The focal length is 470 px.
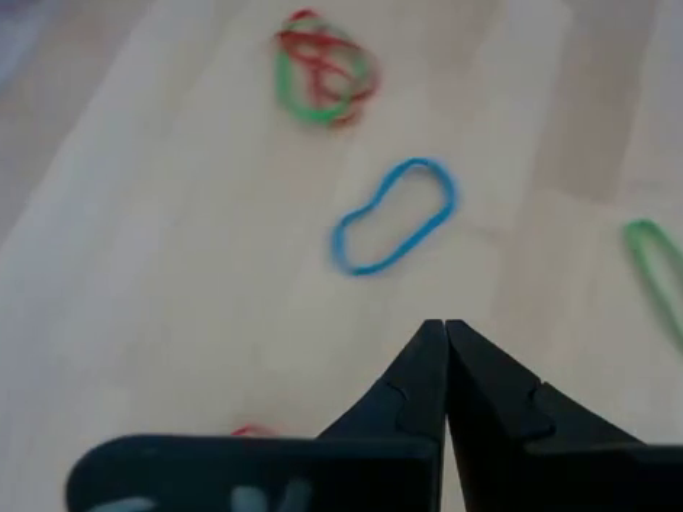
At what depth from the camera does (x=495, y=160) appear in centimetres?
24.4

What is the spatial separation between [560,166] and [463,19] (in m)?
0.107

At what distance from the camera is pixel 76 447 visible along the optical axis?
212mm

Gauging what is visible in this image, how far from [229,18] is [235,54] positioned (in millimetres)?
26

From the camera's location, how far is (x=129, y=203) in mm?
246

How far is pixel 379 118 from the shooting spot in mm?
254

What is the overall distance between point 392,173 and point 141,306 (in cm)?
13.8

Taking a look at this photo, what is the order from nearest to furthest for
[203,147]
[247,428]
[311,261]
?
[247,428] → [311,261] → [203,147]

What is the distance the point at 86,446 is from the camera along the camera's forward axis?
212 millimetres

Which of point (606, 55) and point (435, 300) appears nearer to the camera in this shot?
point (435, 300)

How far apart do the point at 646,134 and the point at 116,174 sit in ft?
0.932

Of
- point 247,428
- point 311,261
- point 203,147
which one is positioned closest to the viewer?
point 247,428

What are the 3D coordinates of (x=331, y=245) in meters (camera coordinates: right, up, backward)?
(-0.004, 0.005, -0.234)

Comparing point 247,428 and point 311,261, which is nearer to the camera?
point 247,428

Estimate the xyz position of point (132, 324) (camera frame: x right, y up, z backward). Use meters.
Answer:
(-0.096, -0.032, -0.227)

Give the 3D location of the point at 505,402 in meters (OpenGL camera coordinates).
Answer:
(0.023, -0.021, -0.065)

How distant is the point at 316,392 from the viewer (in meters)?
0.213

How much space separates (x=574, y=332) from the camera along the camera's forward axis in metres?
0.215

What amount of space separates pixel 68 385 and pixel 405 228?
0.558 feet

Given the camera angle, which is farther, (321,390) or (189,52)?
(189,52)

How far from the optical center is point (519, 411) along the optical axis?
2.44 inches

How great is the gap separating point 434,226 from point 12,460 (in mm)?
214

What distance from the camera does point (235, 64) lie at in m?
0.269
